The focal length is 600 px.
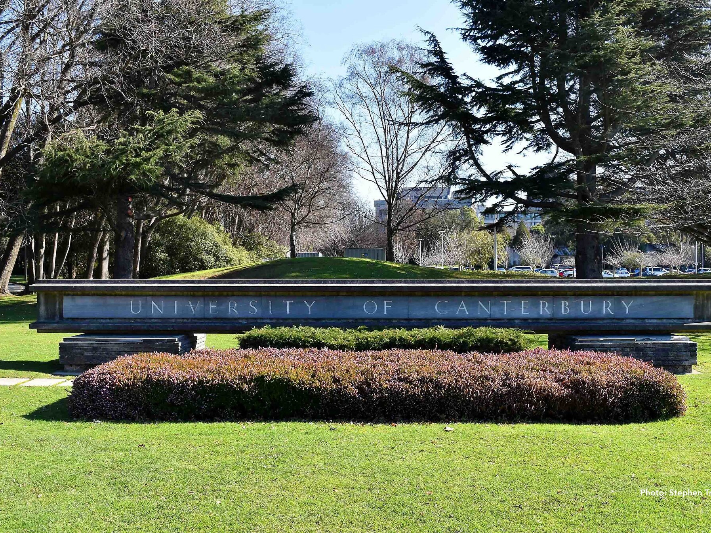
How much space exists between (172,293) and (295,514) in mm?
6303

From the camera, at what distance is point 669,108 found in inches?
706

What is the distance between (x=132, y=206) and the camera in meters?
23.2

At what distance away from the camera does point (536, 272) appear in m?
49.3

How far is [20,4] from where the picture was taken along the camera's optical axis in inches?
836

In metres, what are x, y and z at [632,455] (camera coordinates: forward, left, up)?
(5.25, -2.45, -1.67)

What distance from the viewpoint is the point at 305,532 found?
12.8ft

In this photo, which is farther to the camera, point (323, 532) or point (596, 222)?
point (596, 222)

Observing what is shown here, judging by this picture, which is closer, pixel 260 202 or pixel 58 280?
pixel 58 280

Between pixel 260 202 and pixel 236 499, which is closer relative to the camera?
pixel 236 499

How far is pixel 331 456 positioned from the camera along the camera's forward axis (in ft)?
17.2

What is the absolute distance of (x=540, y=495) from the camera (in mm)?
4408

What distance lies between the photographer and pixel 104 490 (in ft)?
14.9

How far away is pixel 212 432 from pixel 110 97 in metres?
20.4

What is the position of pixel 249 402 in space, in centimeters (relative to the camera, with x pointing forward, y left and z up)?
(666, 118, -152)

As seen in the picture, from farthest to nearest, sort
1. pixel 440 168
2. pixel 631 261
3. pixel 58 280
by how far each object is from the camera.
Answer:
pixel 631 261
pixel 440 168
pixel 58 280

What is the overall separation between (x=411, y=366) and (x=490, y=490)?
2.56 m

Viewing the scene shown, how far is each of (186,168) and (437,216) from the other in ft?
137

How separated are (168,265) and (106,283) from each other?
2357cm

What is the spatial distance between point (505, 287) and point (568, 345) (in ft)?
4.56

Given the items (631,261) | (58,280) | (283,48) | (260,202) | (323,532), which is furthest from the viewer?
(631,261)

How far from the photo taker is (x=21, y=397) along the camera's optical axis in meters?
7.72

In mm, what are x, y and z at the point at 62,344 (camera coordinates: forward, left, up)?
(9798, 4785, -1273)
